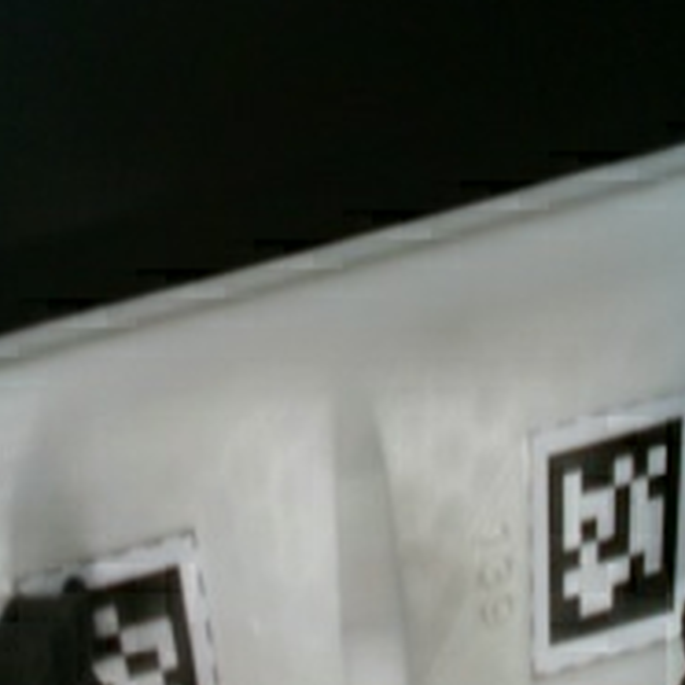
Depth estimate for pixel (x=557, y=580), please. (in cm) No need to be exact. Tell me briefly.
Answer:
Pixel (x=557, y=580) sits about 9 cm away.
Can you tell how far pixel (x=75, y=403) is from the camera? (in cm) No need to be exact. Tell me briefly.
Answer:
8 cm.
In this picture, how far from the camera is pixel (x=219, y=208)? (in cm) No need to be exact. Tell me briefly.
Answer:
Depth: 9 cm.
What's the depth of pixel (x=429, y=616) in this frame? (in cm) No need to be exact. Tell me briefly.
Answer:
Estimated at 9 cm.
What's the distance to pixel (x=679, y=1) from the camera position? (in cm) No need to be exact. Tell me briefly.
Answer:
8 cm from the camera.
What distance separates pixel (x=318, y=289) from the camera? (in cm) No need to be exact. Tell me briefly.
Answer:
Approximately 8 cm.
